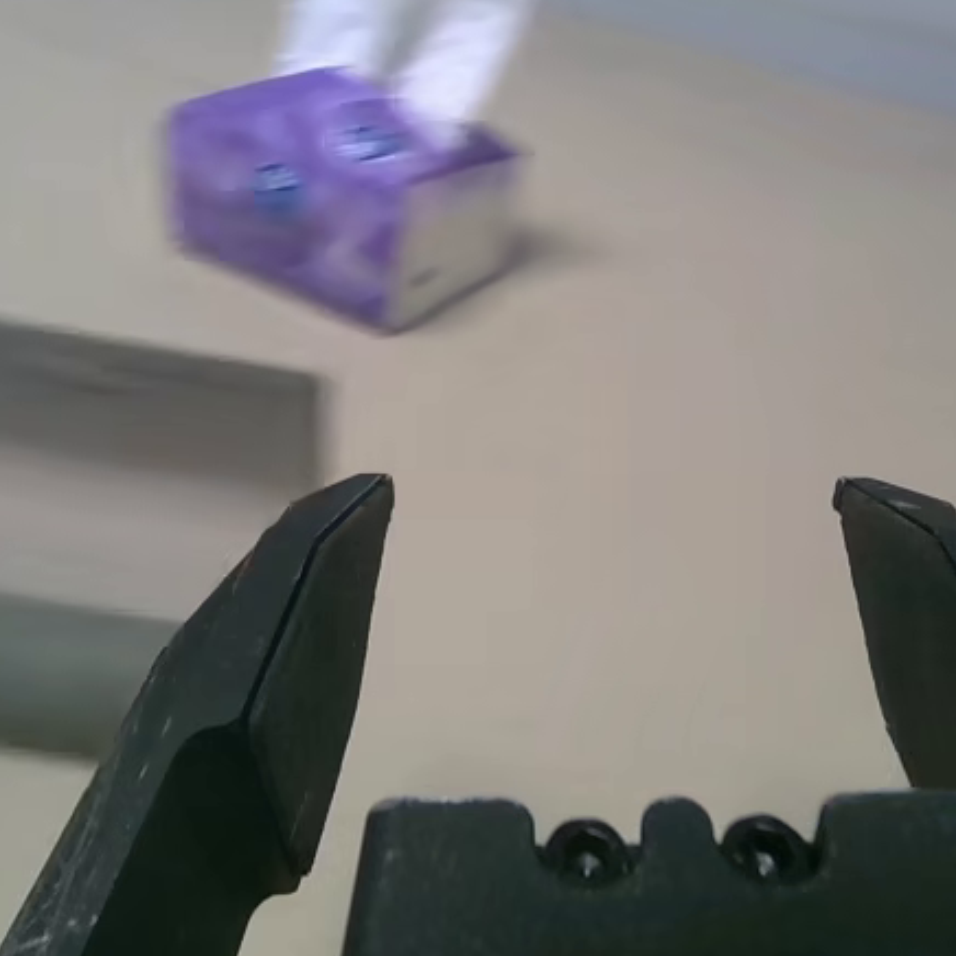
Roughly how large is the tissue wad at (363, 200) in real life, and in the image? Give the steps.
Actual size ≈ 15.3 cm
Edge pixels: (169, 124), (508, 258)
Apparent size = sqrt((508 - 169)^2 + (258 - 124)^2) = 365 px
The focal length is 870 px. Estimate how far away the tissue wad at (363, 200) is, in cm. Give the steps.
Distance from the camera = focal length * actual size / apparent size = 870 * 15.3 / 365 = 36.5 cm
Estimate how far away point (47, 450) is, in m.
0.251
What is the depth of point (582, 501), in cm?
28.1
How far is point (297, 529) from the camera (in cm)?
10.3
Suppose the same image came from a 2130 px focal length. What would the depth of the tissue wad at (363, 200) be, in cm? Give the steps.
Distance from the camera = focal length * actual size / apparent size = 2130 * 15.3 / 365 = 89.3 cm
